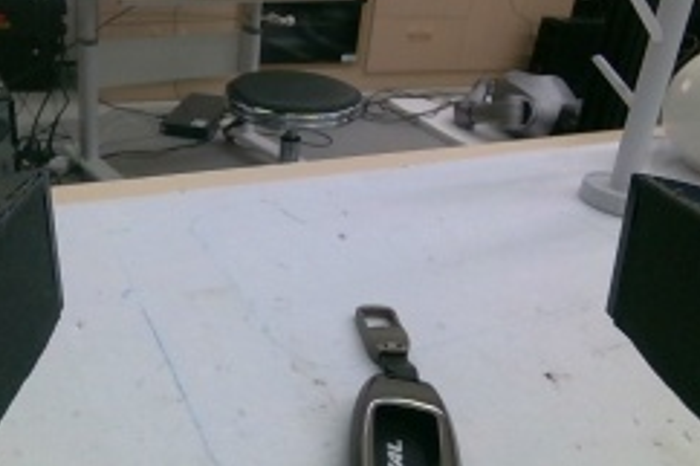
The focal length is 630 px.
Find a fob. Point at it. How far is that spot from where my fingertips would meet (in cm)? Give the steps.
Where the fingertips would meet: pixel (325, 209), depth ≈ 11.4 cm
Fob: pixel (406, 450), depth ≈ 24.1 cm
Ahead = object depth - fingertip depth = 24.1 - 11.4 = 12.7 cm
Right of the fingertips ≈ 4.2 cm
Down from the fingertips ≈ 10.1 cm
Total distance = √(ahead² + right² + down²) = √(12.7² + 4.2² + 10.1²) = 16.8 cm
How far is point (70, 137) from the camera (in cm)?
218.0
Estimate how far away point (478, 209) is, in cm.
47.6
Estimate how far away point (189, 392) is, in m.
0.278
